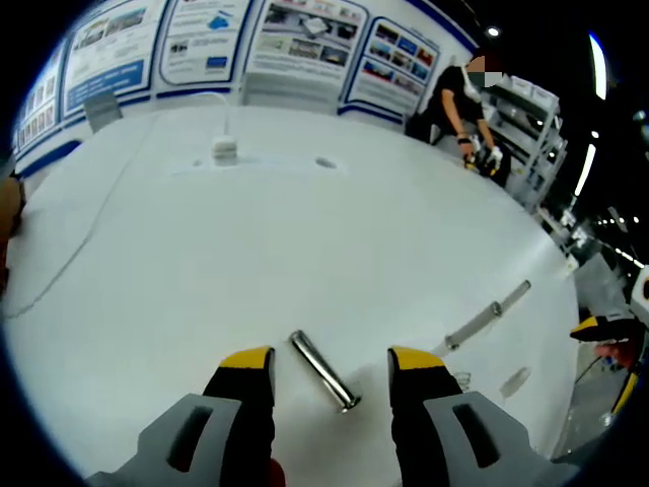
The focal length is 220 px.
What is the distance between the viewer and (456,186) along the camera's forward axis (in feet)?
1.829

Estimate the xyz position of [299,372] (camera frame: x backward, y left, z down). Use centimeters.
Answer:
(-11.6, 1.8, 7.6)

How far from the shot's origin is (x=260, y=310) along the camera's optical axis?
139 mm

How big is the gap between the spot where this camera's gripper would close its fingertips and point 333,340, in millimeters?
23

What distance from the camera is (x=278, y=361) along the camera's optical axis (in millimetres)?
117

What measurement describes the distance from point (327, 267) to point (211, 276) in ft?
0.314

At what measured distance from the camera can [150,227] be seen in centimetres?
15.5

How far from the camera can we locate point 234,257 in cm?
16.5

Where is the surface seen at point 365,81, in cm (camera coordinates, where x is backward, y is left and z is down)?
(-164.6, -36.9, -165.7)

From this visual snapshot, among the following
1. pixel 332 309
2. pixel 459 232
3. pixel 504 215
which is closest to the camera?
pixel 332 309

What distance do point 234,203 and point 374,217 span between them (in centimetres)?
16.8

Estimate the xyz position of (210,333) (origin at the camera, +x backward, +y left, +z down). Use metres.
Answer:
(-0.116, 0.076, 0.054)

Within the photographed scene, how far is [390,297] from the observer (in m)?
0.178

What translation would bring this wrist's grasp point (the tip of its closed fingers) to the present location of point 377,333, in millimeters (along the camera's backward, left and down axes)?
(-34, -33, 5)

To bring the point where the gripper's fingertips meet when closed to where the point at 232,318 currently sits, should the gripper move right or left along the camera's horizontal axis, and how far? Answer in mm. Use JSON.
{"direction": "left", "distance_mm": 67}

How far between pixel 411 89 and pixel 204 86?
2.113 metres

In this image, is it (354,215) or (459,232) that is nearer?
(354,215)

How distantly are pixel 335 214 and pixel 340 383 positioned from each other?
182 mm

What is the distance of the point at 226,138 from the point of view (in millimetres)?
241

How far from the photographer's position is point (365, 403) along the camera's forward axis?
109mm

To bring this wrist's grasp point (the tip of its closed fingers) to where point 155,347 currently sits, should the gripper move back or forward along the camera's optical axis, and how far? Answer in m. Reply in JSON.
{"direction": "back", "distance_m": 0.022}

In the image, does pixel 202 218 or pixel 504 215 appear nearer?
pixel 202 218

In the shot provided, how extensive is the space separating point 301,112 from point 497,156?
1255 mm

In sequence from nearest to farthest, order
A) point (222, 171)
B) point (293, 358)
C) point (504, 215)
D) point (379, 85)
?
1. point (293, 358)
2. point (222, 171)
3. point (504, 215)
4. point (379, 85)

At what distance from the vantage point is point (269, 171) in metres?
0.281

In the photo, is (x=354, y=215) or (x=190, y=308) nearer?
(x=190, y=308)

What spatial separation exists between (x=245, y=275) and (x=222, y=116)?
1.875 ft
